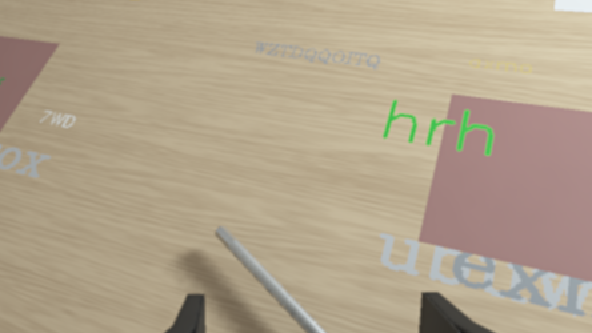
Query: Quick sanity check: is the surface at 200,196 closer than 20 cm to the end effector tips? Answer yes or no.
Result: Yes.
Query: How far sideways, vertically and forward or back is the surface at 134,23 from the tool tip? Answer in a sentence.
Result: Shift 9.1 cm to the left, 11.8 cm up and 17.2 cm forward.
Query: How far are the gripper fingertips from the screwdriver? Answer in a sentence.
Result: The gap is 1.7 cm.
